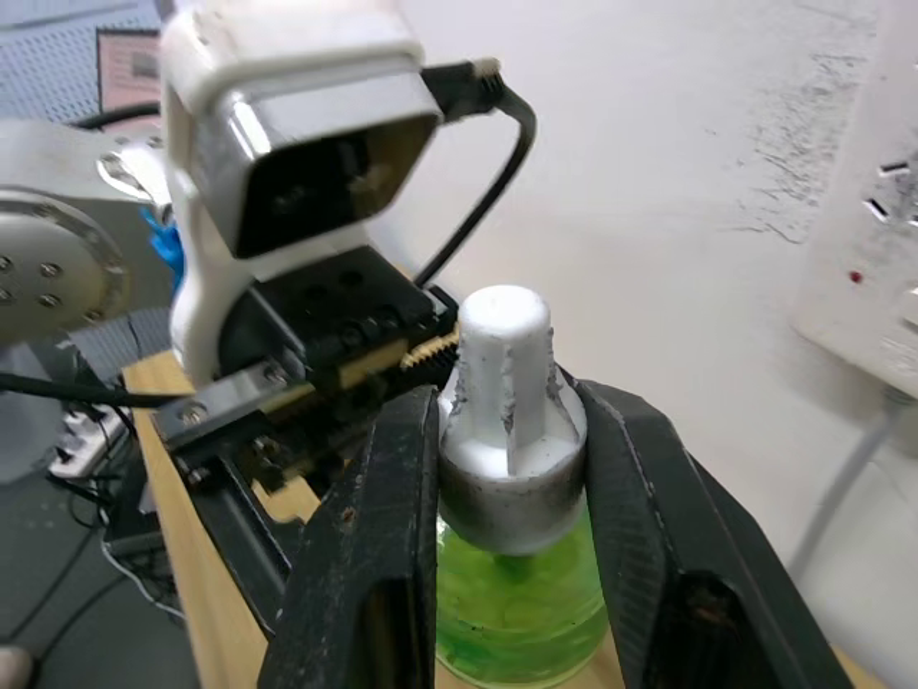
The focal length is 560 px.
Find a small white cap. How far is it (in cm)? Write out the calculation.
Position in the image: (511, 415)
Opposite edges: (441, 420), (585, 420)
Apparent size = 585 - 441 = 144 px
Real size ≈ 2.3 cm
Distance = focal length × real size / apparent size = 560 × 2.3 / 144 = 8.9 cm
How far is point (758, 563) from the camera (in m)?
0.062
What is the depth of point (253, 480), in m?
0.127
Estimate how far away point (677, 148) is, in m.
0.276
